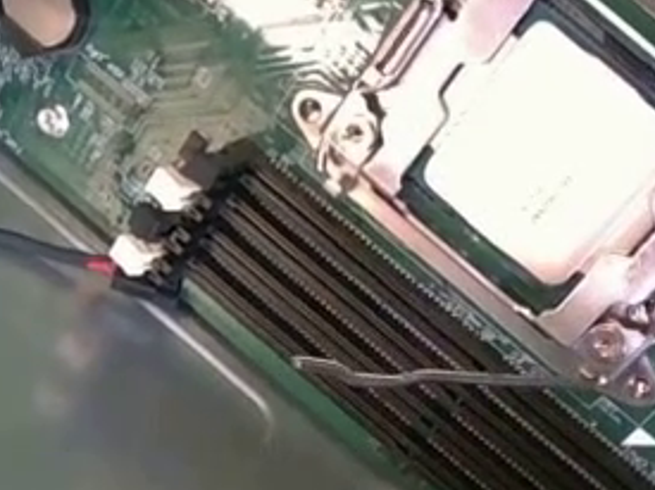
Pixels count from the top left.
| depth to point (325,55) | 0.207 m |
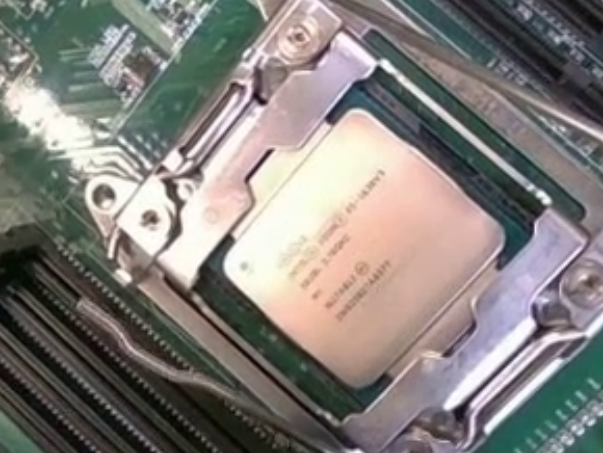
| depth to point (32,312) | 0.174 m |
